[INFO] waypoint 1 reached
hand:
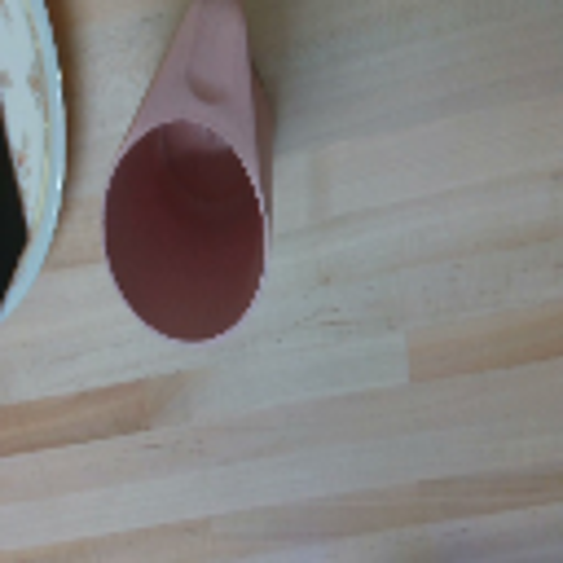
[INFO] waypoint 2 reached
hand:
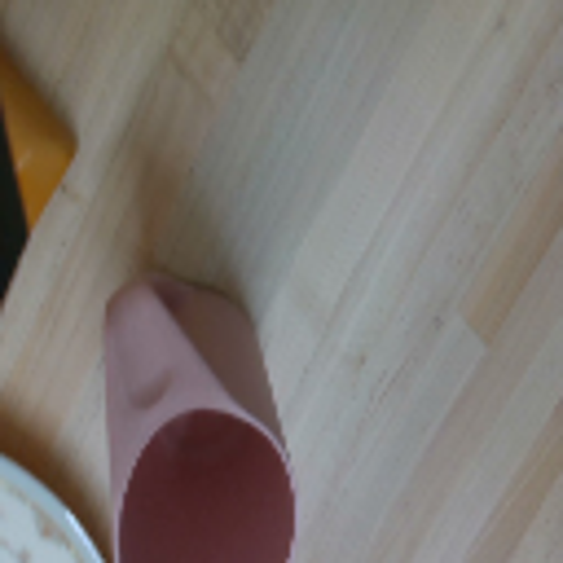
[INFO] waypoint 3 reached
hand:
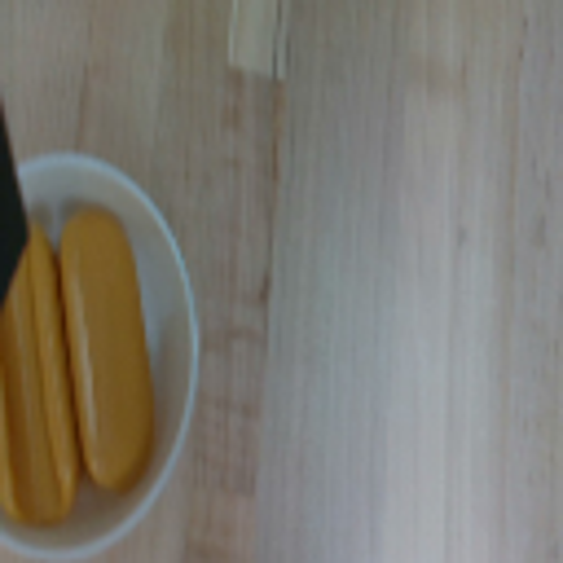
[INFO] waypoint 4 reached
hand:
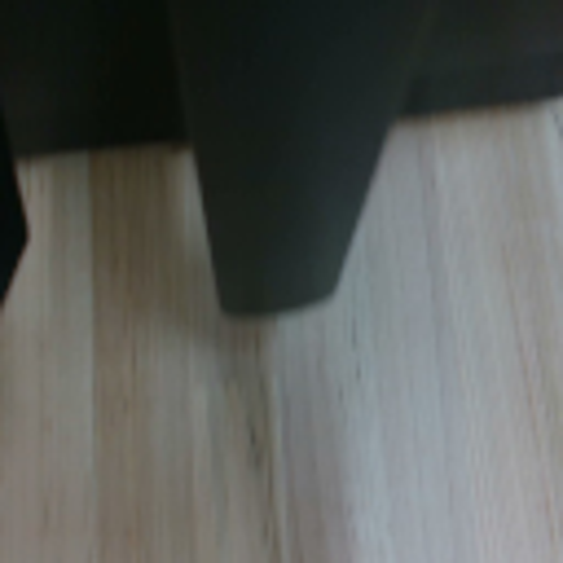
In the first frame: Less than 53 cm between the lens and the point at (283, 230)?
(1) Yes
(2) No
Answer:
(1)
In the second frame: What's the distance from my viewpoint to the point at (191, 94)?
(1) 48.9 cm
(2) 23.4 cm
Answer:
(2)
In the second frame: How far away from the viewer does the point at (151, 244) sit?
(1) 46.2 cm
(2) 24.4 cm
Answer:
(2)
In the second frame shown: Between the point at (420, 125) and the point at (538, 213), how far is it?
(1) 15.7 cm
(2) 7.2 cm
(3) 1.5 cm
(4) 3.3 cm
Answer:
(2)
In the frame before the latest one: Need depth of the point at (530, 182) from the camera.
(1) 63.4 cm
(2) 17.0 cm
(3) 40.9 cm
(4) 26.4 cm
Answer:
(4)
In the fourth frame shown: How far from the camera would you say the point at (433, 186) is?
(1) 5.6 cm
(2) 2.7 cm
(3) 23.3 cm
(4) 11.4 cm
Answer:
(3)
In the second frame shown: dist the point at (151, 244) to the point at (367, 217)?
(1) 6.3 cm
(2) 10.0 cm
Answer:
(2)
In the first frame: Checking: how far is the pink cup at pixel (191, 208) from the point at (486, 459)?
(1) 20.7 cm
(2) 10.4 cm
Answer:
(1)
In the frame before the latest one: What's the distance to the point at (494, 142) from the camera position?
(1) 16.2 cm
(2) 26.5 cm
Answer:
(2)
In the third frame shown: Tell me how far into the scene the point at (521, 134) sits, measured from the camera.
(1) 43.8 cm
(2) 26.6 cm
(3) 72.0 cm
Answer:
(2)
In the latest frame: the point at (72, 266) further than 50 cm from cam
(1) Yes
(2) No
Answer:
(2)
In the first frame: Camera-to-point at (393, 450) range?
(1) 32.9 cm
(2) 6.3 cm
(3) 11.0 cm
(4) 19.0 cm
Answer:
(1)
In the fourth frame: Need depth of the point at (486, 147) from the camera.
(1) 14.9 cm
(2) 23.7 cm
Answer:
(2)
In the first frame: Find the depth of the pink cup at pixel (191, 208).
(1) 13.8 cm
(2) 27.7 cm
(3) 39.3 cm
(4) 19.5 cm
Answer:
(2)
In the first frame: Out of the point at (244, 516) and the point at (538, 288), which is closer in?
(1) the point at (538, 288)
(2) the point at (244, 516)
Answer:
(1)
